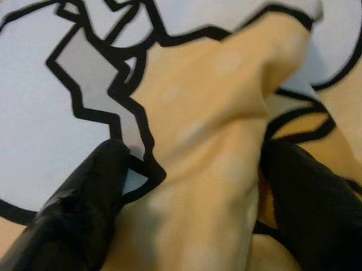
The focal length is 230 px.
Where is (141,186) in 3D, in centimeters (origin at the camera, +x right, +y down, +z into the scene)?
(-1.7, 2.3, 9.9)

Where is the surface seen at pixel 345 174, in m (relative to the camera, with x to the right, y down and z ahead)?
(0.067, 0.017, 0.094)

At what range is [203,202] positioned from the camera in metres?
0.074

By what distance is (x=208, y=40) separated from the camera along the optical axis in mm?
106

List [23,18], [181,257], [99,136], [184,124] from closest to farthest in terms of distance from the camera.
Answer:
[181,257] < [184,124] < [99,136] < [23,18]

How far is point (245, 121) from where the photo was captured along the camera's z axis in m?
0.083

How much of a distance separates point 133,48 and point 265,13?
2.57 inches

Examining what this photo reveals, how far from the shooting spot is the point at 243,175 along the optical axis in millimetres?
77

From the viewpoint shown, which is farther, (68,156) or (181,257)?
(68,156)

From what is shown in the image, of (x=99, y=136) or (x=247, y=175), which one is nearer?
(x=247, y=175)

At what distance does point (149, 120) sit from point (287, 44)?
6.3 centimetres

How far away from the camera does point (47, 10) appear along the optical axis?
0.134 m

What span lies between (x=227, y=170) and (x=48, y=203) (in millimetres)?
54

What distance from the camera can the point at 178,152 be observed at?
0.089 m

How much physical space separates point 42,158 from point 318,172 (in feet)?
0.389

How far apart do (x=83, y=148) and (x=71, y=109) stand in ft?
0.074

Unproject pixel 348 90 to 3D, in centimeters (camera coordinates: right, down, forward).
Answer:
(8.9, -2.3, 12.1)

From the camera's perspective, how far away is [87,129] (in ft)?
0.365

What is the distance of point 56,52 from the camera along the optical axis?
129mm

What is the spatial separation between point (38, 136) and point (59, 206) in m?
0.073

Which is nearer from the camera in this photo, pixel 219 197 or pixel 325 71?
pixel 219 197

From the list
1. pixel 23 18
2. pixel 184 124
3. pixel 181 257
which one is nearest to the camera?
pixel 181 257

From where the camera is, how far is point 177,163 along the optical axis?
3.48 inches
